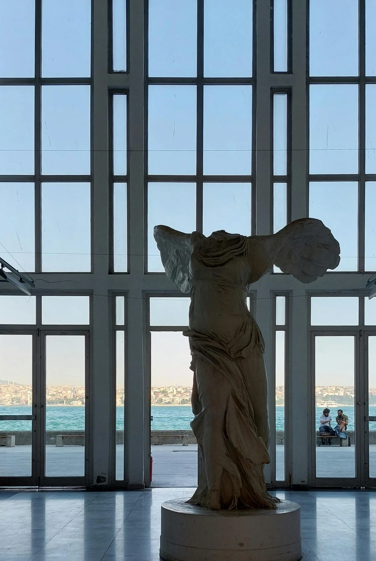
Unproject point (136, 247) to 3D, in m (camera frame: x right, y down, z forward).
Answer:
(-0.80, -0.51, 11.43)

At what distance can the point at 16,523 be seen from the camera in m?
7.89

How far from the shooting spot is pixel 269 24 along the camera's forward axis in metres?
11.8

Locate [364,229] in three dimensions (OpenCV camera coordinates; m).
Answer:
(2.82, -0.82, 11.68)

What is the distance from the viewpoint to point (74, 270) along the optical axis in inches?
459

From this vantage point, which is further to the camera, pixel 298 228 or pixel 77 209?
pixel 77 209

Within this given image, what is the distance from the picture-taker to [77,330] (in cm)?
1156

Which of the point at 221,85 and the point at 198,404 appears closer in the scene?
the point at 198,404

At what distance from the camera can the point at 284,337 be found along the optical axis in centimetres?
1138

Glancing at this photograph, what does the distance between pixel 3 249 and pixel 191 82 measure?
4.04m

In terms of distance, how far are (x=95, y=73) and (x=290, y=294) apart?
15.3ft

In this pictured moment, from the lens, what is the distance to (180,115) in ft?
39.3

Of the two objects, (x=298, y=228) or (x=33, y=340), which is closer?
(x=298, y=228)

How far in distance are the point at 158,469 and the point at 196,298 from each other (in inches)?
333

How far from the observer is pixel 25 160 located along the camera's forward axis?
39.2ft

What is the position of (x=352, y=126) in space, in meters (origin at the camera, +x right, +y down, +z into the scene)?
(2.66, -2.49, 11.89)

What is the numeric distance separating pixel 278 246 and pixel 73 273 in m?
5.72

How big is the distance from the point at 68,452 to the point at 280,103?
647 centimetres

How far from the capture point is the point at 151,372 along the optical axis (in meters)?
11.5

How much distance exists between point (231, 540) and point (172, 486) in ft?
18.5

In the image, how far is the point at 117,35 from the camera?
12.0 m
